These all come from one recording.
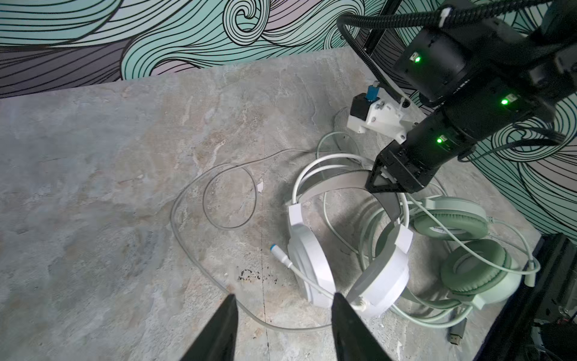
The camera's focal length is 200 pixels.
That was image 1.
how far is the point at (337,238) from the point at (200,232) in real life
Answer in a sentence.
Measured point to point, the point at (200,232) and the point at (337,238) are 22.7 centimetres apart.
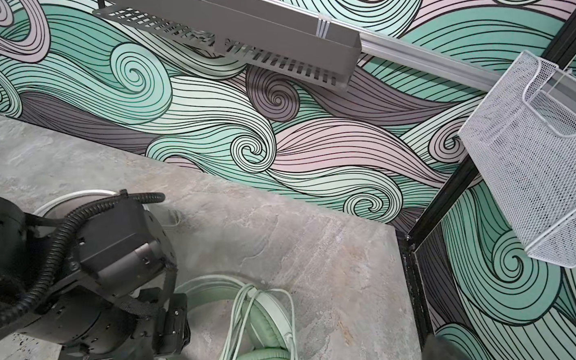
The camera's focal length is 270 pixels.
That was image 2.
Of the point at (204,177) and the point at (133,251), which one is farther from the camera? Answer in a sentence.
When the point at (133,251) and the point at (204,177) are compared by camera distance, the farther is the point at (204,177).
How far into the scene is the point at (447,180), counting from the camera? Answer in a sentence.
Relative to the camera, the point at (447,180) sits at a depth of 65.5 centimetres.
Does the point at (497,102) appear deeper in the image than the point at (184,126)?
no
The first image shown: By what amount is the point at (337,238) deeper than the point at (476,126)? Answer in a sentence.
The distance from the camera to the point at (337,238) exceeds that to the point at (476,126) by 15.5 centimetres.
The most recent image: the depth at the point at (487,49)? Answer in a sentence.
From the lens, the point at (487,49) is about 49.4 centimetres away.
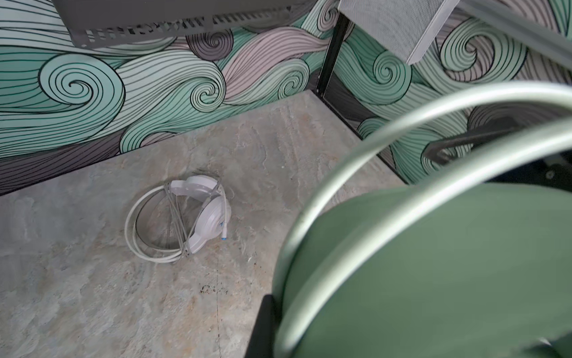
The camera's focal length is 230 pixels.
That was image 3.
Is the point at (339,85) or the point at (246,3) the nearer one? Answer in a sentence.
Weighing the point at (339,85) against the point at (246,3) for camera distance, the nearer is the point at (246,3).
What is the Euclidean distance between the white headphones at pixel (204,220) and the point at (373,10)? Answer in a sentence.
A string stretched from the white headphones at pixel (204,220) to the point at (373,10) would measure 64.8 centimetres.
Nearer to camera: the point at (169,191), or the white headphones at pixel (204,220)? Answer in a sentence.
Measured from the camera, the closer of the point at (169,191) and the white headphones at pixel (204,220) is the white headphones at pixel (204,220).
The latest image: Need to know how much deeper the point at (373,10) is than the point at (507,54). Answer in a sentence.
The front-to-back separation from the point at (507,54) back to the point at (373,10) is 9.1 centimetres.
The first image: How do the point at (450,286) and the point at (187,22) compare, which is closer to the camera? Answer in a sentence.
Measured from the camera, the closer of the point at (450,286) and the point at (187,22) is the point at (450,286).
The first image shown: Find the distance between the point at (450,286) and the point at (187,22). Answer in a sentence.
distance from the point at (450,286) to the point at (187,22) is roughly 65.9 centimetres
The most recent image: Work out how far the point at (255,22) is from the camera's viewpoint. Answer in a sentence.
Seen from the camera, the point at (255,22) lies at a depth of 44.5 centimetres.
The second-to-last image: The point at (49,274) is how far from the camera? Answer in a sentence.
The distance between the camera and the point at (49,274) comes out to 19.1 centimetres.
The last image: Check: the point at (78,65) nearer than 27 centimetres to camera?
no
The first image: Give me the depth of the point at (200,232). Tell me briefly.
The point at (200,232) is at a depth of 30.9 centimetres.
